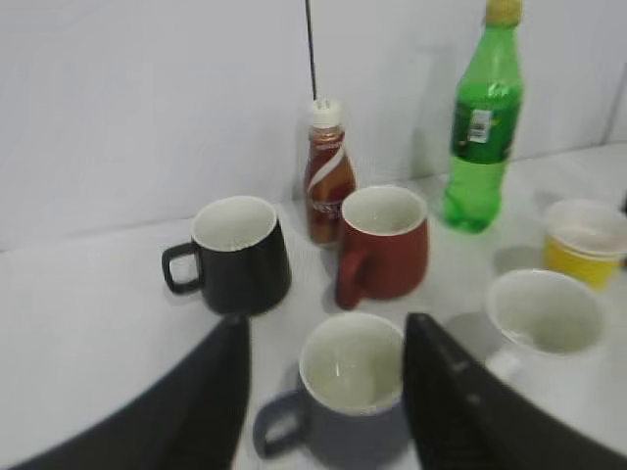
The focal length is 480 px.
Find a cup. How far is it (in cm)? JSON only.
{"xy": [256, 276], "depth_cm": 43.7}
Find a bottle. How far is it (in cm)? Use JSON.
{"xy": [491, 87], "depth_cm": 44.1}
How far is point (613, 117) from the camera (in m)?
0.64
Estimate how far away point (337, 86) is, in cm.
53.4
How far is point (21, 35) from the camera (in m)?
0.44
